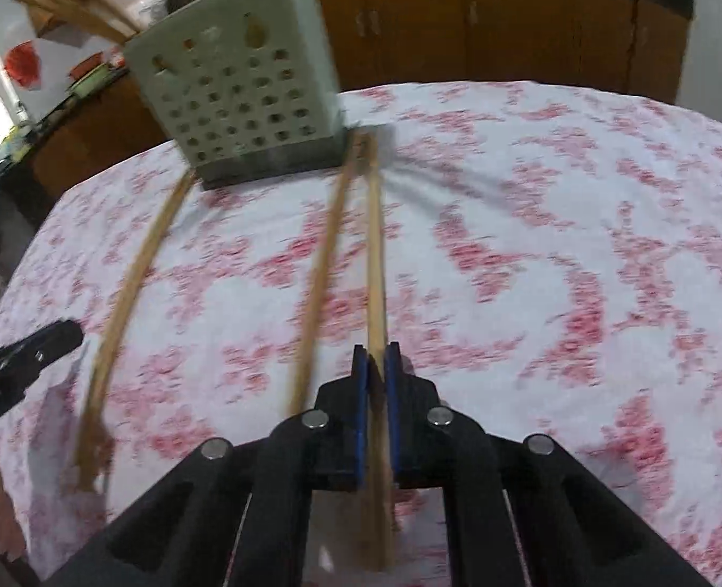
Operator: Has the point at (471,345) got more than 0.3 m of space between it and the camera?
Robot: nope
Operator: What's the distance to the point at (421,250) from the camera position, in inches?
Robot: 6.4 in
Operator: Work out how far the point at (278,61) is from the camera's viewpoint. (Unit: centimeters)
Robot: 15.4 cm
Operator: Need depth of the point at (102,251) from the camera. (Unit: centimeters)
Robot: 23.9 cm
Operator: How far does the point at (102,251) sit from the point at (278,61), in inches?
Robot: 9.3 in
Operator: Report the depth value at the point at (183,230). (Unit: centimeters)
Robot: 21.9 cm
